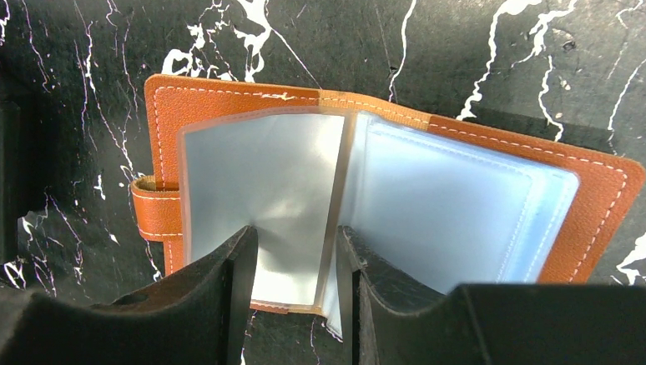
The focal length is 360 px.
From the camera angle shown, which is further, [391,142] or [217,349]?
[391,142]

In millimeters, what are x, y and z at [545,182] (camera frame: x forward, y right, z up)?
(104, 63, 0)

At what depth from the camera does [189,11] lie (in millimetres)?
150

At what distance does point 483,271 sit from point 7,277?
1.260 feet

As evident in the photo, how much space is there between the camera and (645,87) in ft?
0.334

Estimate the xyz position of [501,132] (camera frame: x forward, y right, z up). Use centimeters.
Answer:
(11.3, 5.5, 1.5)

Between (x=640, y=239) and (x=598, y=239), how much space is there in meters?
0.014

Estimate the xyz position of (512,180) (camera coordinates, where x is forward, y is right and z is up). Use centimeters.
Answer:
(10.7, 5.6, 0.1)

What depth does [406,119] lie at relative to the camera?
12.2cm

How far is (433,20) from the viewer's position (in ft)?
0.382

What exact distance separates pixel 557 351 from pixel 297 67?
0.127 m

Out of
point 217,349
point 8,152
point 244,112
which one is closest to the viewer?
point 217,349

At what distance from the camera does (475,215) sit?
0.378ft

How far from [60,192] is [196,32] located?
0.158m

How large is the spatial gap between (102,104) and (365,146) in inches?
5.85

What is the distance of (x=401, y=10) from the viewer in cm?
11.9

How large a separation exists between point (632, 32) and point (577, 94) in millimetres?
19

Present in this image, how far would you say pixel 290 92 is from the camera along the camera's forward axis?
0.126 meters

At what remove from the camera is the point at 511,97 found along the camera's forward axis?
0.378ft

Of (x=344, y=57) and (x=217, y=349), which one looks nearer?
(x=217, y=349)

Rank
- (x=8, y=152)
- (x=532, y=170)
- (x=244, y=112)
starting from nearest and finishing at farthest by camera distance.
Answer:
1. (x=532, y=170)
2. (x=244, y=112)
3. (x=8, y=152)

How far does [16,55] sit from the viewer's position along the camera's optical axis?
203mm

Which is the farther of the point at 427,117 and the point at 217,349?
the point at 427,117
